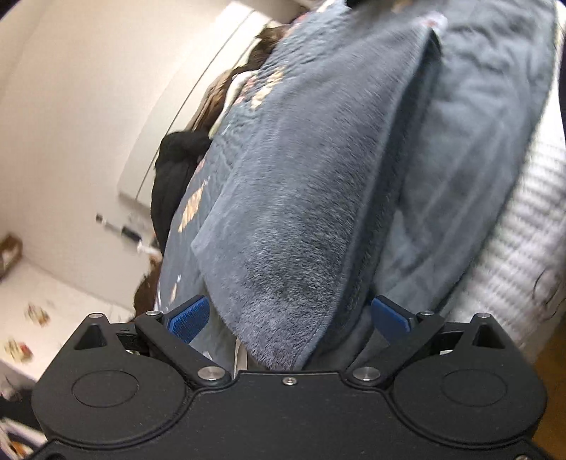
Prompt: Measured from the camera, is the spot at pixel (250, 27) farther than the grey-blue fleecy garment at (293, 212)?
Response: Yes

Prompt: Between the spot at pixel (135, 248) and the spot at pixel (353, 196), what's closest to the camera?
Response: The spot at pixel (353, 196)

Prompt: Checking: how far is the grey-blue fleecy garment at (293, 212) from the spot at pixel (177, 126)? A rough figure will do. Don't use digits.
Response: One hundred eighty-three centimetres

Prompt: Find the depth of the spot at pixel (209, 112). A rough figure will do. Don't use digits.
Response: One hundred forty-three centimetres

